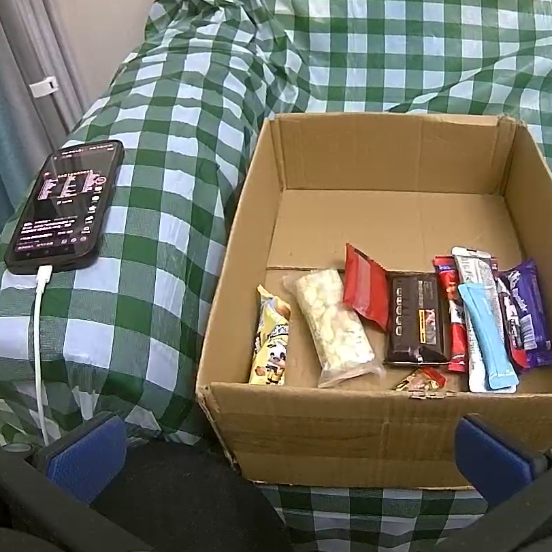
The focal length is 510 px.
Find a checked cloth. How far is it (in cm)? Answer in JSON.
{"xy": [546, 11], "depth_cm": 64.3}
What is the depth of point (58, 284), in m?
0.341
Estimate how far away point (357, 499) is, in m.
0.414
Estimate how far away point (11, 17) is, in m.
0.694
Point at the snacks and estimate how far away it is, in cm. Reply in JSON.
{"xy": [403, 321], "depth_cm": 44.1}
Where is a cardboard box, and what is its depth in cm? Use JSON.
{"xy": [397, 440], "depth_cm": 33.2}
